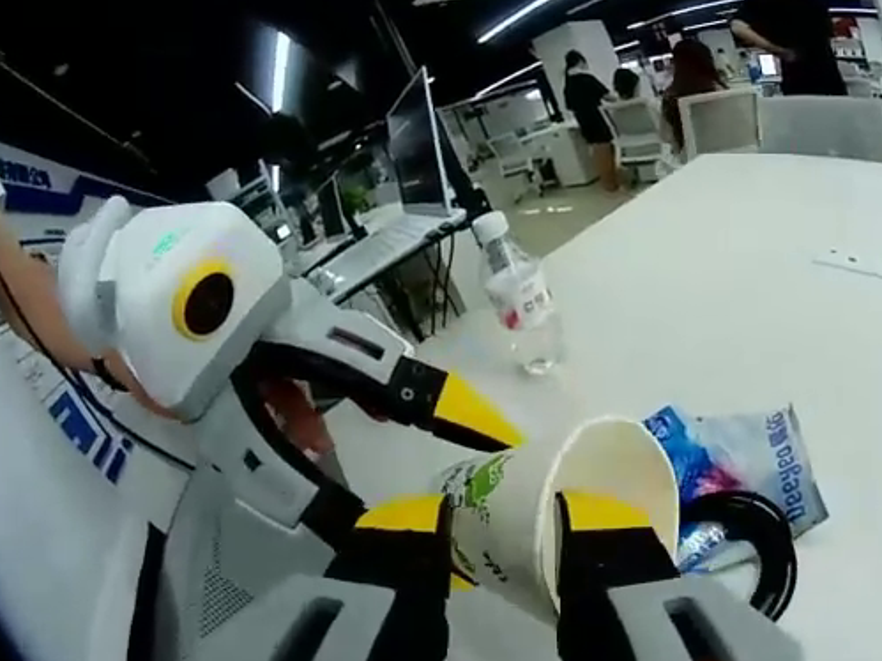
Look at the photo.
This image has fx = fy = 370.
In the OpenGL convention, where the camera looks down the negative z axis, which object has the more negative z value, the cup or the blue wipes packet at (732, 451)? the blue wipes packet
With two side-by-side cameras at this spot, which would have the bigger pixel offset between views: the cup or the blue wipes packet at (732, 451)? the cup
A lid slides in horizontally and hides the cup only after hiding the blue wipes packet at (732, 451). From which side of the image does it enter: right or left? right
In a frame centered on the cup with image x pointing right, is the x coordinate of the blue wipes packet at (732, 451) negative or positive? positive
